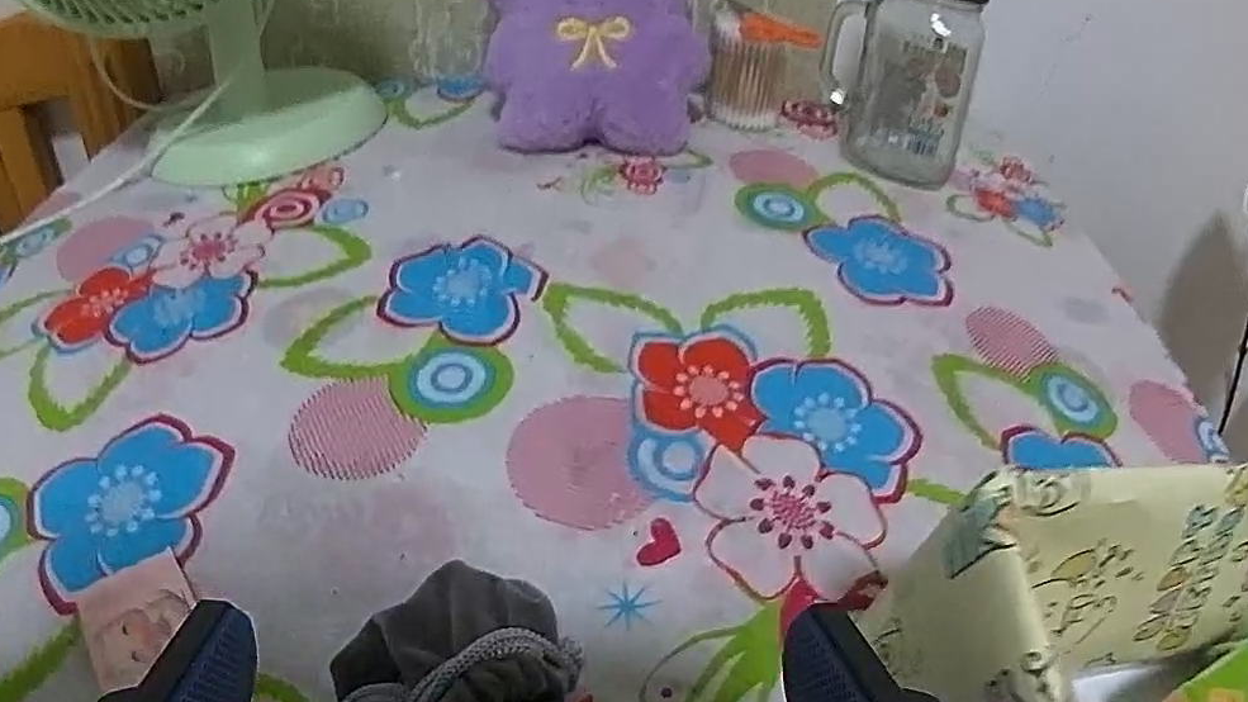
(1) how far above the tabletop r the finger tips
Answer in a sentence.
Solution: To bring its tips level with the tabletop, the hand must descend 9 cm.
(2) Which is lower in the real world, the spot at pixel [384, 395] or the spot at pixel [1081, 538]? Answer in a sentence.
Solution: Of the spot at pixel [384, 395] and the spot at pixel [1081, 538], the spot at pixel [384, 395] is lower.
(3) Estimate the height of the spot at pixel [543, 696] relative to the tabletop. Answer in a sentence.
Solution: Relative to the tabletop, the height of the spot at pixel [543, 696] is 3 cm.
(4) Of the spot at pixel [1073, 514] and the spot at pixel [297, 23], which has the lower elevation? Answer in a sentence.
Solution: The one that's lower is the spot at pixel [297, 23].
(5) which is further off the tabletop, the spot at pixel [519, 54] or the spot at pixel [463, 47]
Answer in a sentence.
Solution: Of the spot at pixel [519, 54] and the spot at pixel [463, 47], the spot at pixel [519, 54] is higher.
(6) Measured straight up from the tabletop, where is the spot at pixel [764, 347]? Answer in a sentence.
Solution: The spot at pixel [764, 347] is 0 cm above the tabletop.
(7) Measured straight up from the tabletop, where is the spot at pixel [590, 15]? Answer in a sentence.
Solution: Measured up from the tabletop, the spot at pixel [590, 15] is at 8 cm.
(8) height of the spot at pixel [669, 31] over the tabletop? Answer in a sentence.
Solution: Measured up from the tabletop, the spot at pixel [669, 31] is at 7 cm.
